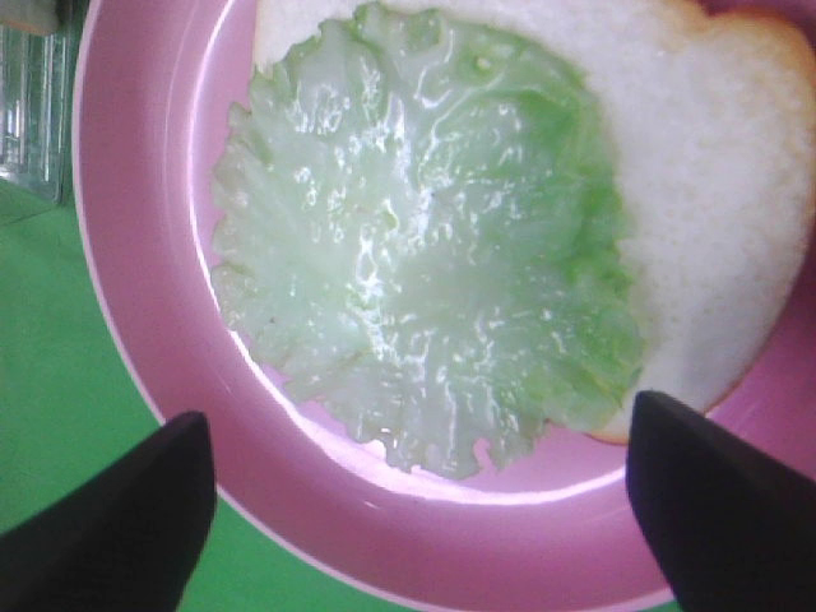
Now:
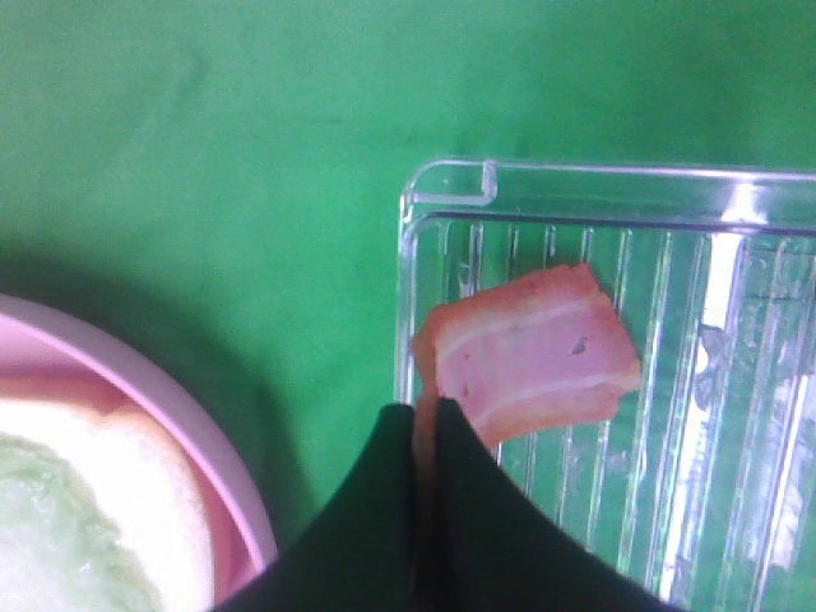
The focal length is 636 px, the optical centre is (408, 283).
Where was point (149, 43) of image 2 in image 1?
out of view
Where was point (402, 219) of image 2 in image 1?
out of view
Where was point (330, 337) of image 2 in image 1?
out of view
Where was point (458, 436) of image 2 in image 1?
on the gripper
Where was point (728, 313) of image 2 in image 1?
out of view
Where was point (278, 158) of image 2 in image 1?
out of view
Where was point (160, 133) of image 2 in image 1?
out of view
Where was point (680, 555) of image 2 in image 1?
out of view
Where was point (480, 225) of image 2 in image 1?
out of view
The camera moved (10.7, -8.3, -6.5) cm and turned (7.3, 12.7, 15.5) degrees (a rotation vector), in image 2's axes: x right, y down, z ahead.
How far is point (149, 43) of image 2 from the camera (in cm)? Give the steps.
Match in image 1: out of view, so can't triangulate
Depth by eye ≈ 20.1 cm
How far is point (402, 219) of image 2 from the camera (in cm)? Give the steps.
Match in image 1: out of view, so can't triangulate
Depth by eye ≈ 20.2 cm
